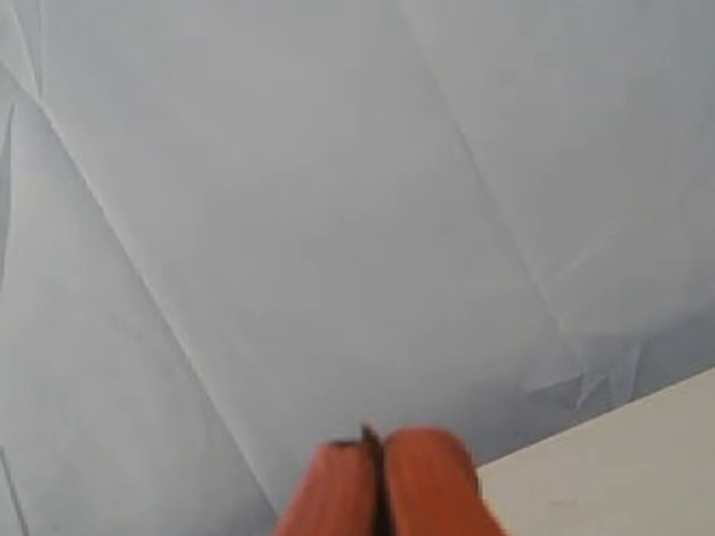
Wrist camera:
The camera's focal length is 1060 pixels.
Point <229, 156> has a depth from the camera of 71.1cm.
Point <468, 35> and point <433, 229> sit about 13.2cm from each other.
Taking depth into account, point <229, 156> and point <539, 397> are 27.7cm apart.
